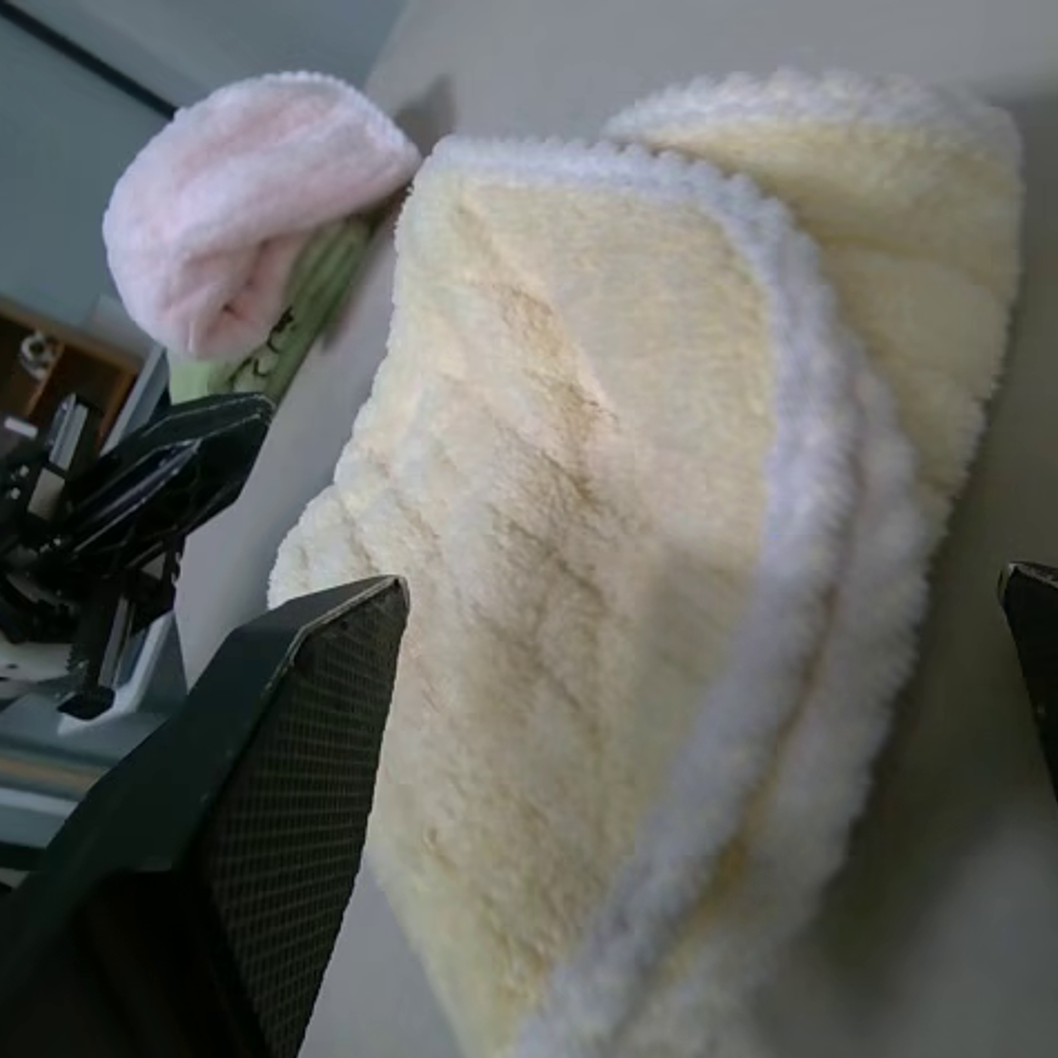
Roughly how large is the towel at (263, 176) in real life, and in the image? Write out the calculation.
Actual size ≈ 14.6 cm
Edge pixels: (135, 321), (346, 85)
Apparent size = √((346 − 135)² + (321 − 85)²) = 317 px
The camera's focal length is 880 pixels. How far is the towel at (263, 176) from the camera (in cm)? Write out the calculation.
Distance = focal length × actual size / apparent size = 880 × 14.6 / 317 = 40.5 cm
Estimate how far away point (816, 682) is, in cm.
8.5
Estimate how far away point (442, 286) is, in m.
0.147
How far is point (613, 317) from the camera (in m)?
0.109
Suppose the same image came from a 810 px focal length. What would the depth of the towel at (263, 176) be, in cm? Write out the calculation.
Distance = focal length × actual size / apparent size = 810 × 14.6 / 317 = 37.3 cm
